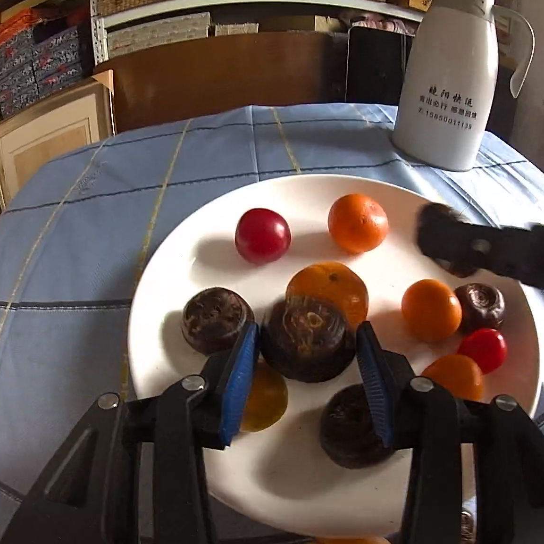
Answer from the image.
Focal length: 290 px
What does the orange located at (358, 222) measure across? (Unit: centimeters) I'd estimate 4.4 cm.
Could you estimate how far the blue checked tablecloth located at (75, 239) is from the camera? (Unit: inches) The camera is 9.0 in from the blue checked tablecloth located at (75, 239).
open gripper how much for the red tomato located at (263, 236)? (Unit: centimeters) I'd say 3.9 cm.
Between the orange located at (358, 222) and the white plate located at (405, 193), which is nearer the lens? The orange is closer.
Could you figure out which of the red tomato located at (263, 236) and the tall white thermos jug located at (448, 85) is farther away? It would be the tall white thermos jug.
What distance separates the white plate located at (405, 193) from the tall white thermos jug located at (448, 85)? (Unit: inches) About 7.9 in apart.
